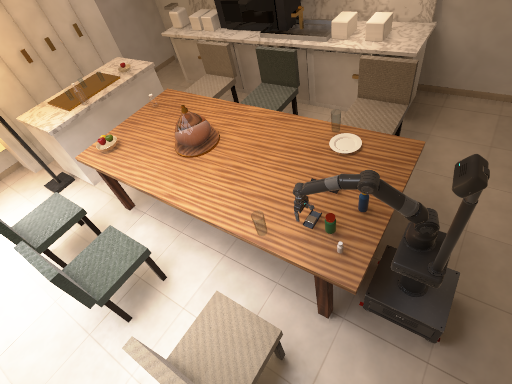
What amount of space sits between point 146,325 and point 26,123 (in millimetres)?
2874

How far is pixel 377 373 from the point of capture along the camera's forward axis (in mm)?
2092

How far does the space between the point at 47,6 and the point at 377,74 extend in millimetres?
4269

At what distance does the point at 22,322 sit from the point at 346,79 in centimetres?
430.5

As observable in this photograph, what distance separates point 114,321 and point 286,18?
12.943 feet

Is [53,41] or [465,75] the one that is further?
[53,41]

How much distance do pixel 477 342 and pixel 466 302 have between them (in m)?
0.280

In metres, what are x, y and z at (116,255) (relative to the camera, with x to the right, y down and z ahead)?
(-1.164, 0.530, 2.564)

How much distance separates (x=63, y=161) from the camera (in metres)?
4.094

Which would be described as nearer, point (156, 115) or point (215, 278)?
point (215, 278)

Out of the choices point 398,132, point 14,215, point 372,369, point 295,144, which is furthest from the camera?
point 14,215

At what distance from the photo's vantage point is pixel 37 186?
4309 mm

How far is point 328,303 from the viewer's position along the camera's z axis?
7.190 feet

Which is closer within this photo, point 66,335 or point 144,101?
point 66,335

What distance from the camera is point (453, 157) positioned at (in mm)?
3247

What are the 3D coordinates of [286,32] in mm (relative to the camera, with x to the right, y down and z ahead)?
(397, -2074, 3996)

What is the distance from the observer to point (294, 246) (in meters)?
1.990

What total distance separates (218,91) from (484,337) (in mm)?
3734

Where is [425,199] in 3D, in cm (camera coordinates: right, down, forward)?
(163.3, 7.2, 296.0)

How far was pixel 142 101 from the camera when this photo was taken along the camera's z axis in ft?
14.005

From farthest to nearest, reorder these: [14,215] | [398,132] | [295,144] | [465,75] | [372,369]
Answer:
1. [14,215]
2. [465,75]
3. [398,132]
4. [295,144]
5. [372,369]

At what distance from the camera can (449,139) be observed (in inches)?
135.16

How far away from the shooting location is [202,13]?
4.603 m
